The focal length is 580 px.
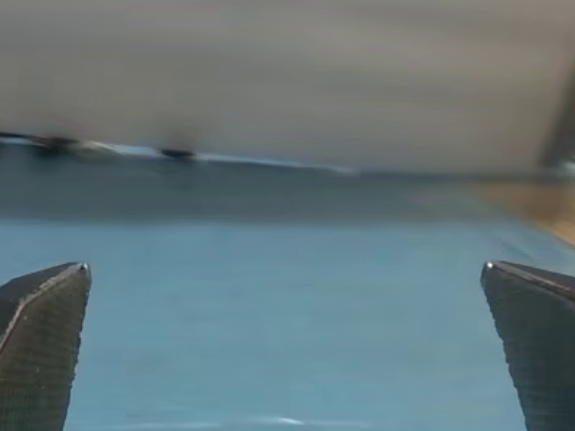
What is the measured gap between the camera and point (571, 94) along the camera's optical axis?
86.1 centimetres

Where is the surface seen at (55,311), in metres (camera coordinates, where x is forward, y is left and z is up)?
(0.086, 0.036, -0.015)

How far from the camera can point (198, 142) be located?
2.402ft

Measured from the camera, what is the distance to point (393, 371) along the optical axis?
0.316 metres

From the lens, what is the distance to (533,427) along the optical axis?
0.307ft

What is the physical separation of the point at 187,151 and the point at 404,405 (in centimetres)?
50.6

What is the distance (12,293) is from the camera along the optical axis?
7.8 cm

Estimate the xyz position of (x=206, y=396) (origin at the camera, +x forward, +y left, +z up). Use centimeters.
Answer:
(26.9, 3.8, -8.6)

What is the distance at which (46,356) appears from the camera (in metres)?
0.081

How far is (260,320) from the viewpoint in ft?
1.141

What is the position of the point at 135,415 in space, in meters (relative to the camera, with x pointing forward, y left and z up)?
(0.246, 0.066, -0.088)

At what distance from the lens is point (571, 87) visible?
85.5 centimetres

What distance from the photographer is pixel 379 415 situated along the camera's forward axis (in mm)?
278
